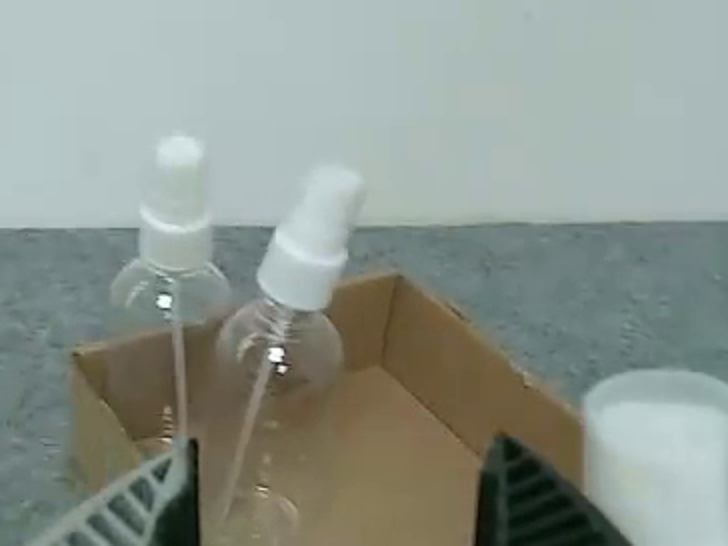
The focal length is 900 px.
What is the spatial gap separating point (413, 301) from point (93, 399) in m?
0.183

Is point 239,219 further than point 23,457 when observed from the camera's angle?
Yes

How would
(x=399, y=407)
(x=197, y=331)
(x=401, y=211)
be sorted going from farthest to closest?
(x=401, y=211)
(x=399, y=407)
(x=197, y=331)

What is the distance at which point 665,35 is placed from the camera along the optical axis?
64.7 centimetres

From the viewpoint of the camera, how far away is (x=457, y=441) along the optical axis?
0.473 metres

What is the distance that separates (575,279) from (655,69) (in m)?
0.165

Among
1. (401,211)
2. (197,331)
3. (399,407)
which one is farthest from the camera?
(401,211)

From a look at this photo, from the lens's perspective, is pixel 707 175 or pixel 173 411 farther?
pixel 707 175

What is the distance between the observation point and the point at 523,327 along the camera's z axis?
565 millimetres

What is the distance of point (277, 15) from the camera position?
575mm

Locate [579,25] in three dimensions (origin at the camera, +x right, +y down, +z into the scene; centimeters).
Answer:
(14.4, -16.6, 63.0)

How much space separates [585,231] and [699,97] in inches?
4.97

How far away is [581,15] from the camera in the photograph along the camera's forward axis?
0.626 metres

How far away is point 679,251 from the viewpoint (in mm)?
669

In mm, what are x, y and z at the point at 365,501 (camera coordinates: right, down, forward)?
(1, 108, 423)

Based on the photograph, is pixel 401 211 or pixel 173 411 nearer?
pixel 173 411

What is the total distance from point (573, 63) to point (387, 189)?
15.4cm

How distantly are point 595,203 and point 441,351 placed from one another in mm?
293

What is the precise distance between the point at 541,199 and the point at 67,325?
1.238 ft

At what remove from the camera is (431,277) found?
0.602m

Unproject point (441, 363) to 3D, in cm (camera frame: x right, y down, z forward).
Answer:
(4.1, 4.8, 47.9)

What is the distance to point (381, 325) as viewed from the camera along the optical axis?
0.499 metres

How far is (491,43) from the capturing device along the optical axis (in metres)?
0.626
